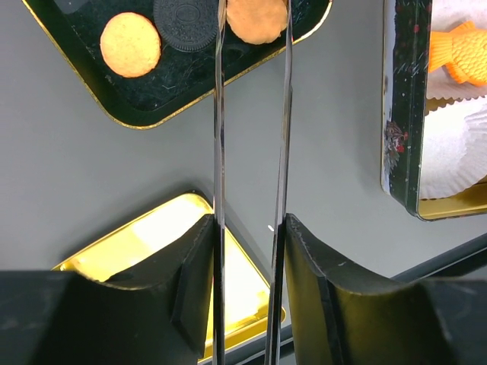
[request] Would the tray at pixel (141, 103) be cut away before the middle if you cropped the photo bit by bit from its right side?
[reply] no
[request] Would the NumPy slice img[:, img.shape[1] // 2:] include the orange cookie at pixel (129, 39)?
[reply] no
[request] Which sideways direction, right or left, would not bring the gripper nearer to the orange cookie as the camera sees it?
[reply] right
